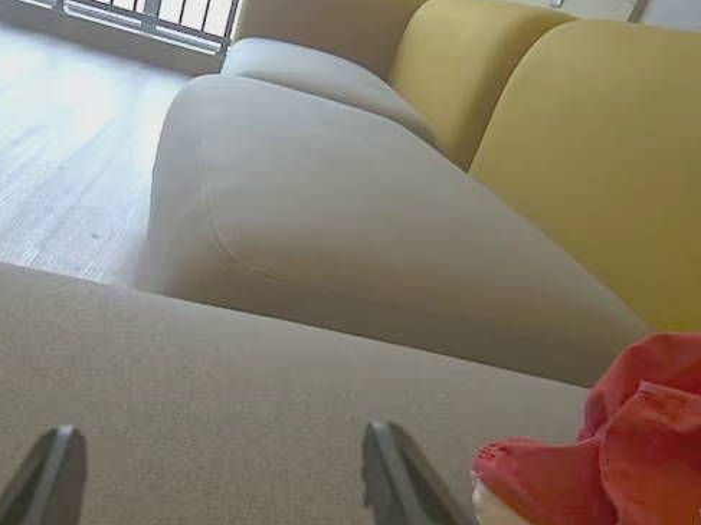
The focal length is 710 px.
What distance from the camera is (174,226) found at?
84.3 centimetres

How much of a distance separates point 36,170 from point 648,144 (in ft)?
4.44

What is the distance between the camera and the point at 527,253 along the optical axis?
3.183 ft

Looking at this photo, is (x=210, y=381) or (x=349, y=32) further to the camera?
(x=349, y=32)

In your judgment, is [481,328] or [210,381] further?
[481,328]

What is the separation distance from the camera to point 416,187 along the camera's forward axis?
112.1cm

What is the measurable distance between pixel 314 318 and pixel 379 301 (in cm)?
6.8

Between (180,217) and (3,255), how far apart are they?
60.9 cm

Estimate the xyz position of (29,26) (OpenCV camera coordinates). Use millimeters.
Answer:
(-1684, -1255, 3706)

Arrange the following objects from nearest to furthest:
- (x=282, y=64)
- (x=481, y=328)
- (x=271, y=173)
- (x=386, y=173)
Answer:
(x=481, y=328)
(x=271, y=173)
(x=386, y=173)
(x=282, y=64)

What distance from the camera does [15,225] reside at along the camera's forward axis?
1400mm

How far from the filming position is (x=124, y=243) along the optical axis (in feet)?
4.86

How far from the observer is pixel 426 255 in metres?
0.82

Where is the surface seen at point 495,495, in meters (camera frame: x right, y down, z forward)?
(0.064, 0.103, 0.314)

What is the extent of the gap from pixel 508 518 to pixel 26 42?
362.7 centimetres

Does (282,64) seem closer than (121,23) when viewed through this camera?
Yes

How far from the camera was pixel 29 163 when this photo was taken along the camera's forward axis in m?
1.78

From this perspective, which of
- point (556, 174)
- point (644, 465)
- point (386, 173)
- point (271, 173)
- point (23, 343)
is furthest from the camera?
point (556, 174)

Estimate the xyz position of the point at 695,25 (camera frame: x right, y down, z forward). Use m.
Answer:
(0.739, -0.505, 1.778)

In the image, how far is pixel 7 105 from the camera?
221.8 centimetres

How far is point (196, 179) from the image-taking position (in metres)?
0.93

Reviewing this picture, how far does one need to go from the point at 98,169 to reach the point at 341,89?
68.9cm

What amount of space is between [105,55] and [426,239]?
10.607ft
